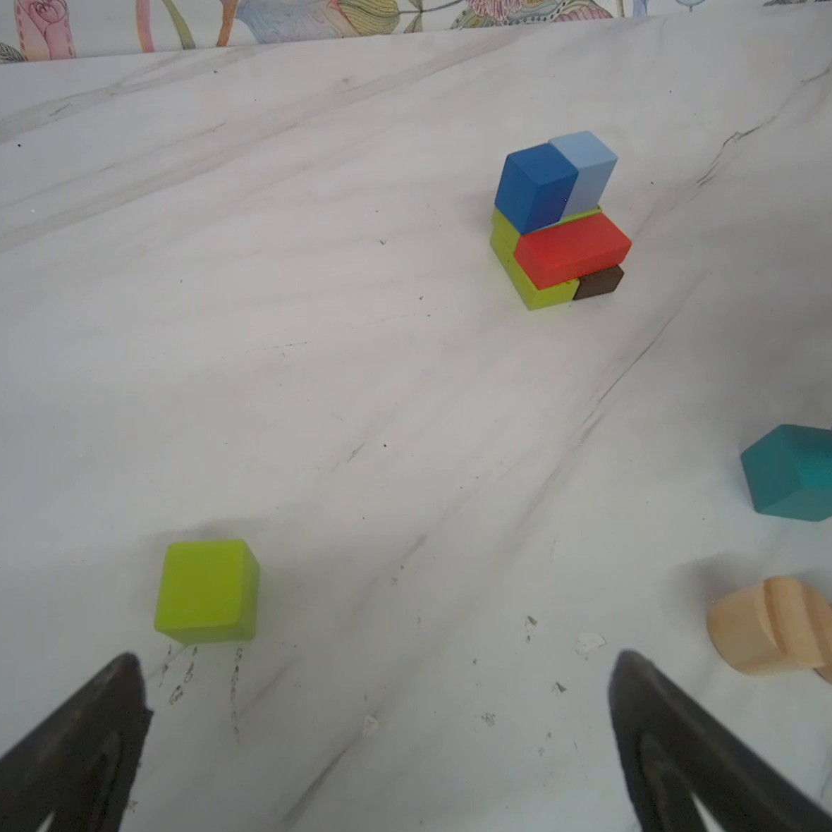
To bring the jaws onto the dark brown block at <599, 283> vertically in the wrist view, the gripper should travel 0.022 m up.
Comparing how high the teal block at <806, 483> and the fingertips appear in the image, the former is higher.
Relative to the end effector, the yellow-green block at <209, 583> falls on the left.
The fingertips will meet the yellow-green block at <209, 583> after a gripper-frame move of 0.061 m to the left, 0.045 m down and 0.070 m forward.
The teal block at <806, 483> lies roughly 0.217 m from the fingertips.
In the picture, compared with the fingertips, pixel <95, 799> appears lower.
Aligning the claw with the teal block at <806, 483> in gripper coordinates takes 0.187 m to the right and 0.031 m down.
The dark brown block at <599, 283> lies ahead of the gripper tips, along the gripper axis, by 0.227 m.
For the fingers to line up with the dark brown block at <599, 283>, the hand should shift 0.137 m to the right.
